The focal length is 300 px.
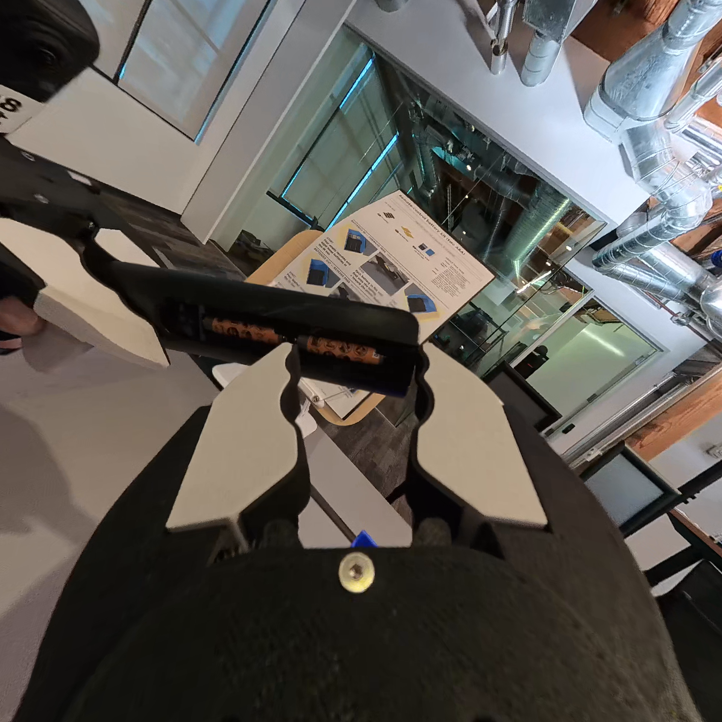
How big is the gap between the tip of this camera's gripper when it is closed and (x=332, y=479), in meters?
0.531

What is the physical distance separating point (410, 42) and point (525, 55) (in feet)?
3.078

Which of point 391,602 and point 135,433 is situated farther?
point 135,433

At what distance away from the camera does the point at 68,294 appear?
133mm

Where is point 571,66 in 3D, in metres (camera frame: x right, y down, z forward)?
(1.551, -2.170, 2.234)

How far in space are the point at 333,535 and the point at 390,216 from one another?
0.612m

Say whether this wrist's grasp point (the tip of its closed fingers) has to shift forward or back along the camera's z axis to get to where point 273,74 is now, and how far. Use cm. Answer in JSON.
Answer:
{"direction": "forward", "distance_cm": 264.6}

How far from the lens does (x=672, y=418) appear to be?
225.1cm

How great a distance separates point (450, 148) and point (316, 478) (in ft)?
14.939

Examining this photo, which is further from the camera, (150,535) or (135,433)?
(135,433)

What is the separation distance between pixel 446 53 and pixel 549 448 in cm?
354.2

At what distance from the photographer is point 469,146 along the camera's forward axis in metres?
3.468

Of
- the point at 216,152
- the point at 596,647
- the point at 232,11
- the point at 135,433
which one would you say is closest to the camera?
the point at 596,647

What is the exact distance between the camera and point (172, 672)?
4.0 centimetres

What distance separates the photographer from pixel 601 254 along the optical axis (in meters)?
2.826

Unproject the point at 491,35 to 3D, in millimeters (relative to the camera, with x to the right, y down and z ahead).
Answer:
(1012, -2525, 2353)

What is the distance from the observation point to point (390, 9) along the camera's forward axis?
8.338 ft

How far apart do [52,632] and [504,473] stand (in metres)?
0.086

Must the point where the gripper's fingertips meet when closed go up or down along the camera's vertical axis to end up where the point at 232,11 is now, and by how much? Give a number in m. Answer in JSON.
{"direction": "up", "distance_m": 2.787}

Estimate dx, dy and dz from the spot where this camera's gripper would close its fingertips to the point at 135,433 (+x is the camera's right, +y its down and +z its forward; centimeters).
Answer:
(-30.1, 10.3, 26.0)

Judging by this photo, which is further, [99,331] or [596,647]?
[99,331]

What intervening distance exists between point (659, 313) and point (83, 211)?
4564 mm

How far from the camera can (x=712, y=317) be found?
2375 mm

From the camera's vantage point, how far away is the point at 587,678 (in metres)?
0.040

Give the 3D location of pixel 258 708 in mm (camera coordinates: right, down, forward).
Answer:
(-13, 43, 38)

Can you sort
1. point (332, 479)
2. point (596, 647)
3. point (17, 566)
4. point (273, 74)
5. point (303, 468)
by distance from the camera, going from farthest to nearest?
1. point (273, 74)
2. point (332, 479)
3. point (17, 566)
4. point (303, 468)
5. point (596, 647)

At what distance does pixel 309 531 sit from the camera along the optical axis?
481 millimetres
